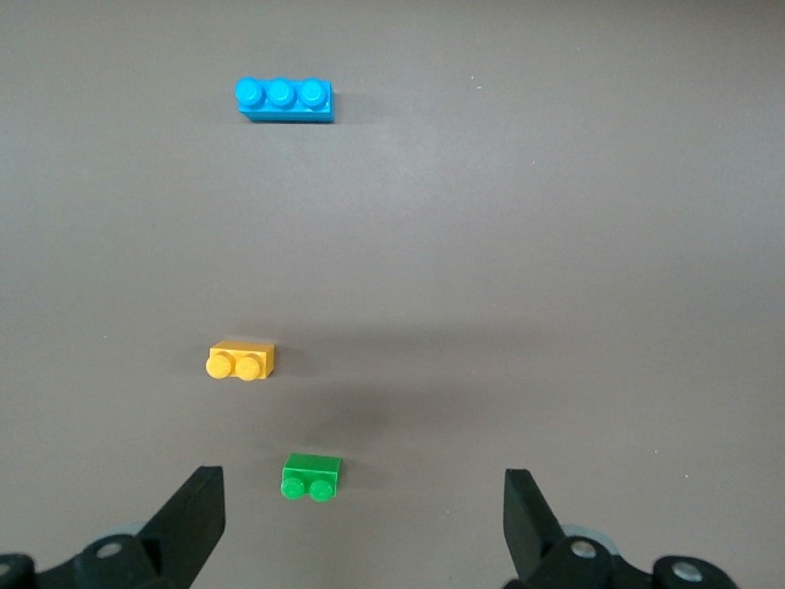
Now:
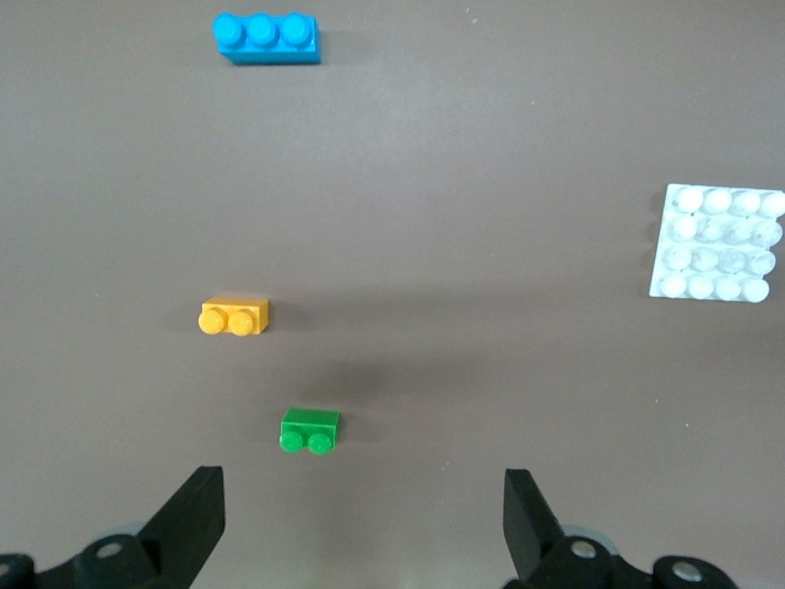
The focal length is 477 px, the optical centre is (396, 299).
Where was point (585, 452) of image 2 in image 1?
[587, 502]
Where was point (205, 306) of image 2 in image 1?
[213, 350]
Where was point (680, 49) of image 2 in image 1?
[669, 117]
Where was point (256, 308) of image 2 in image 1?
[264, 353]
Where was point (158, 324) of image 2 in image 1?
[165, 367]
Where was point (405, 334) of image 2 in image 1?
[408, 381]
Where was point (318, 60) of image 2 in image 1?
[331, 120]
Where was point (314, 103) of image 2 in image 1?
[326, 159]
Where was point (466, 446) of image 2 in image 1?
[468, 494]
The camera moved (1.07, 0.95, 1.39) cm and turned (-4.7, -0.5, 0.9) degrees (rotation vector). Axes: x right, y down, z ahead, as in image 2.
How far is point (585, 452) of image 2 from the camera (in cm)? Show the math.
In image 1: (587, 502)
Lens distortion: small
Without the rotation = (587, 502) rotated by (4.7, 0.5, -0.9) degrees = (589, 455)
Parallax in x = 589 − 585 = 4 px, too small to triangulate
Estimated depth ≈ 59.4 cm
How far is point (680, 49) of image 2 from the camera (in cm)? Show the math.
In image 1: (669, 117)
Lens distortion: small
Without the rotation = (669, 117) rotated by (4.7, 0.5, -0.9) degrees = (681, 65)
Parallax in y = 65 − 49 = 16 px
Pixels from centre = 65 − 299 = -234 px
Depth = (focal length × move down − pixels from centre × move ahead) ÷ parallax = (477 × 0.95 − (-234) × 1.39) ÷ 16 = (453.15 − (-325.26)) ÷ 16 = 778.41 ÷ 16 = 48.7 cm
